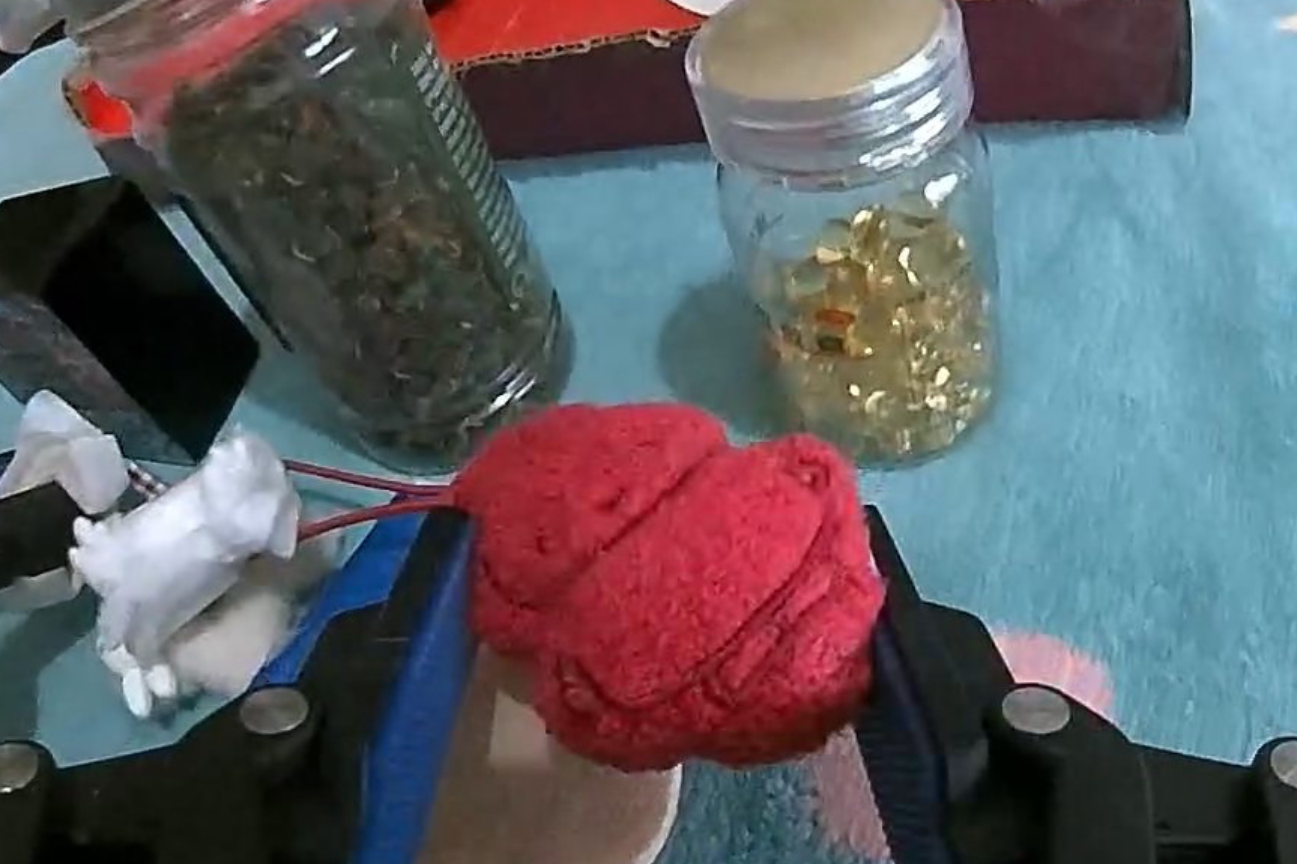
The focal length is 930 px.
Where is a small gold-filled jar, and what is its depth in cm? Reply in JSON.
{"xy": [833, 84], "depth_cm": 11.5}
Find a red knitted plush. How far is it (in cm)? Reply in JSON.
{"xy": [683, 586], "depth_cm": 9.4}
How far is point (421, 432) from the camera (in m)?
0.184
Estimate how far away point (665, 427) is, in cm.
11.3
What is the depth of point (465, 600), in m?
0.103
